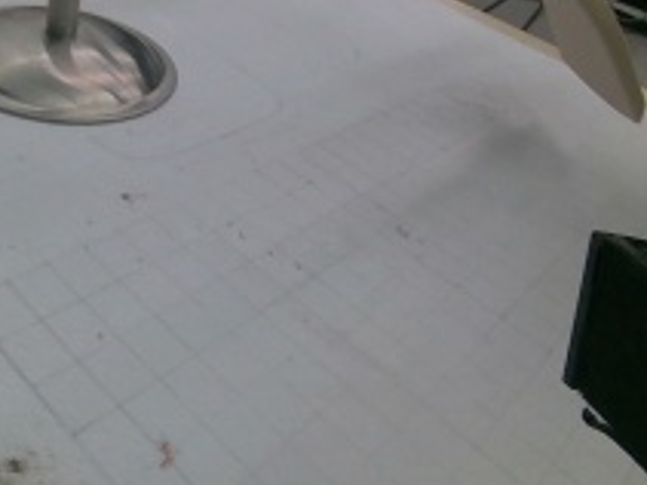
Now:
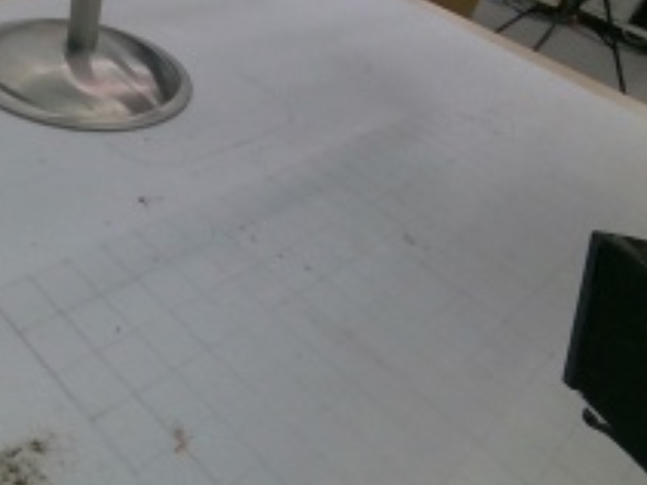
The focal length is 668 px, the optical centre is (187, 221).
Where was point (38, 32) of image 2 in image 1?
[17, 20]
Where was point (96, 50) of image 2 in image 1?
[77, 38]
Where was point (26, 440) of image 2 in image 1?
[3, 459]
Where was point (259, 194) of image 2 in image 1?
[247, 188]
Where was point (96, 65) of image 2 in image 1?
[77, 54]
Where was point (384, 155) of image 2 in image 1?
[376, 143]
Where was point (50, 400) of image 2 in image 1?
[29, 415]
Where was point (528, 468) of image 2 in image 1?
[528, 472]
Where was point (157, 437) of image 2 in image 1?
[143, 451]
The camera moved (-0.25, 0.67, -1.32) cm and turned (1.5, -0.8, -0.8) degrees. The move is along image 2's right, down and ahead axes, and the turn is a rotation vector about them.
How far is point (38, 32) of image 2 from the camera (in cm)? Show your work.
Same point in image 1: (17, 20)
Lens distortion: small
With the camera's turn undone = (17, 20) rotated by (-1.5, 0.8, 0.8) degrees = (31, 37)
Parallax in x = 31 − 38 = -7 px, too small to triangulate
Estimated depth ≈ 45.5 cm
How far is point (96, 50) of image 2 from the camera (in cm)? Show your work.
Same point in image 1: (77, 38)
Lens distortion: small
With the camera's turn undone = (77, 38) rotated by (-1.5, 0.8, 0.8) degrees = (90, 56)
Parallax in x = 90 − 96 = -6 px, too small to triangulate
Estimated depth ≈ 44.3 cm
